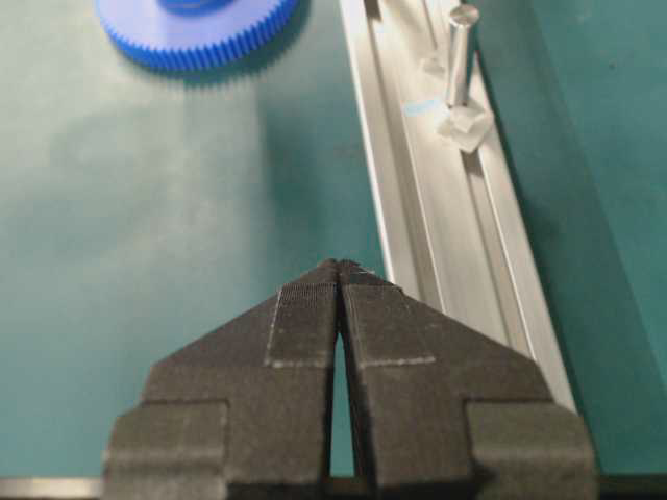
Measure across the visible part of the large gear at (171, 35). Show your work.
Real size ≈ 9.2 cm
Edge pixels: (108, 35), (274, 35)
Size in the image = 274 − 108 = 166 px
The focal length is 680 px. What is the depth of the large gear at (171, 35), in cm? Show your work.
Depth = focal length × real size / size in the image = 680 × 9.2 / 166 = 37.7 cm
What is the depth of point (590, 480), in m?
0.077
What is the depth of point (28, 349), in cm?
30.4
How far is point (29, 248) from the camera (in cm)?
32.8
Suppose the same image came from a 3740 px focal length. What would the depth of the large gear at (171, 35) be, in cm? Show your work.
Depth = focal length × real size / size in the image = 3740 × 9.2 / 166 = 207.3 cm
